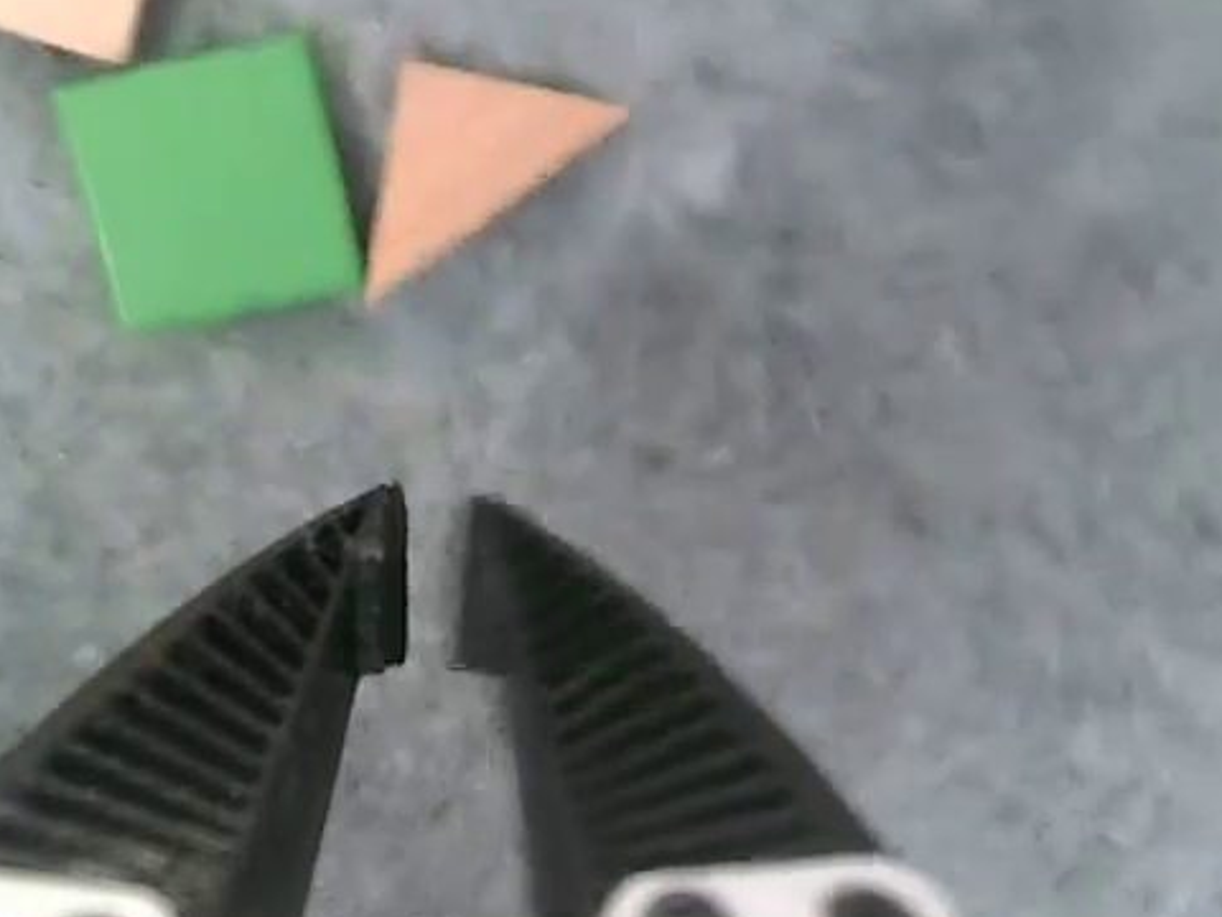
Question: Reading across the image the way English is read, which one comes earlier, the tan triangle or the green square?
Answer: the green square

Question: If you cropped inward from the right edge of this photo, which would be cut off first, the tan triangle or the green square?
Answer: the tan triangle

